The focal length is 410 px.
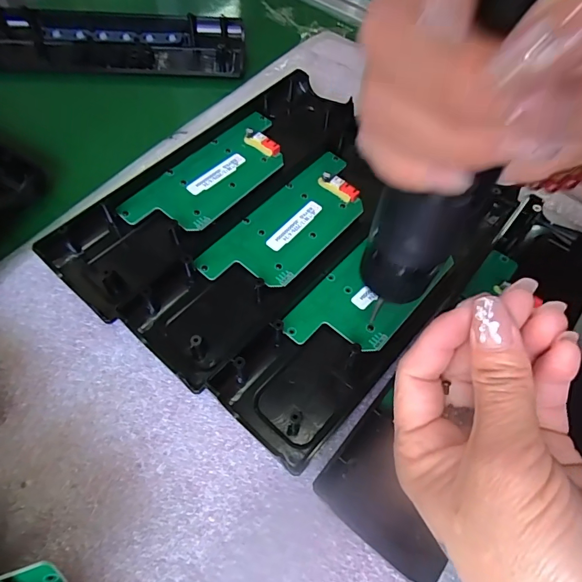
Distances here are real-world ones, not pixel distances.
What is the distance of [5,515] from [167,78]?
354mm

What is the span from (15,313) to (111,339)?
0.060 meters

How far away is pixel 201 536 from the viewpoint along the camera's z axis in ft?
0.650

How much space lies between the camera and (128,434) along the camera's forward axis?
0.719 feet

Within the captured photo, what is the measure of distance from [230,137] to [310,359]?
18.2 cm

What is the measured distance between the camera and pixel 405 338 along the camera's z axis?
23.6cm

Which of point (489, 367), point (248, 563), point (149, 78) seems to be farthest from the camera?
point (149, 78)

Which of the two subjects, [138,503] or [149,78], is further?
[149,78]

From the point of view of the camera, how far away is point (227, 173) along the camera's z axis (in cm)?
29.6

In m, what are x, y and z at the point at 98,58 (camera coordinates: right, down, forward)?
(-0.175, -0.211, 0.372)

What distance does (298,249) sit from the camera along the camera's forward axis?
26.9 cm

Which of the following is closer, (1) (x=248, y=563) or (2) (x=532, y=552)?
(2) (x=532, y=552)

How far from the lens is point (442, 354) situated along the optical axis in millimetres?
164

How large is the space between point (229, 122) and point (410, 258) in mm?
216

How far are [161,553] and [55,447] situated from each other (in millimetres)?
77

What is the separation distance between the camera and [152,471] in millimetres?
211

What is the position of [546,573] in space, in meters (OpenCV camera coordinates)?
(0.071, 0.079, 0.114)

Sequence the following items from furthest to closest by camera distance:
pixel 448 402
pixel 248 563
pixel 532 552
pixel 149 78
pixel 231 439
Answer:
pixel 149 78, pixel 231 439, pixel 248 563, pixel 448 402, pixel 532 552

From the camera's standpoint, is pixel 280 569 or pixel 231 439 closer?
pixel 280 569

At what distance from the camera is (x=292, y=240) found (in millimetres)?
272

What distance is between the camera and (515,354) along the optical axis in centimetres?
14.3

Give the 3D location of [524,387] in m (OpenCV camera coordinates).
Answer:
(0.079, 0.033, 0.139)

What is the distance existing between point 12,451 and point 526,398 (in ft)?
0.785
